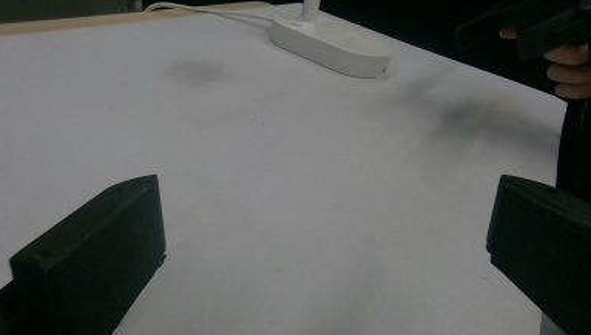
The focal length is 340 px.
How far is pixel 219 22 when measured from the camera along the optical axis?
0.481 m

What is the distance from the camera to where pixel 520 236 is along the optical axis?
0.079 m

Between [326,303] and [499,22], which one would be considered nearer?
[326,303]

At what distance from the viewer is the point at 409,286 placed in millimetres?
191

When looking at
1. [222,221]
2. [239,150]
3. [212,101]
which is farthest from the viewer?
[212,101]

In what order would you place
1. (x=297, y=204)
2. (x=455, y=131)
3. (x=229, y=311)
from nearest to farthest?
(x=229, y=311) < (x=297, y=204) < (x=455, y=131)

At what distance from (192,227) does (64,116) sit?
0.488ft

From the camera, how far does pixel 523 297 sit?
20.0 centimetres

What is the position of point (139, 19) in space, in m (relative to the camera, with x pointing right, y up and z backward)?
(-0.205, 0.195, -0.435)

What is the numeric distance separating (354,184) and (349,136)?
0.219ft

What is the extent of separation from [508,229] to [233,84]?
30.2 centimetres

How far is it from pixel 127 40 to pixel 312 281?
1.139 feet

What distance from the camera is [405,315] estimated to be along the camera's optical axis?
0.176 meters

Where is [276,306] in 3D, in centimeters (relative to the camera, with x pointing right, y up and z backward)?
(-0.9, -6.9, -16.7)

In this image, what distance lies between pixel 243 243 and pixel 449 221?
5.87 inches

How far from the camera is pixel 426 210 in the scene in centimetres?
24.6

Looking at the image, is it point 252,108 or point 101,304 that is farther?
point 252,108

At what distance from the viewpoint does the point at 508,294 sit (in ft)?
0.656

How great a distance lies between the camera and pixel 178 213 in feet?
0.659

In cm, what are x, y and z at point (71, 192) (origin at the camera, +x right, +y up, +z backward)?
(-13.3, -1.5, -19.8)

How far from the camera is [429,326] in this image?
0.174 metres

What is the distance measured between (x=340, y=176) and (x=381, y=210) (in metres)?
0.041

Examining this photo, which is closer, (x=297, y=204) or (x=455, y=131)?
(x=297, y=204)
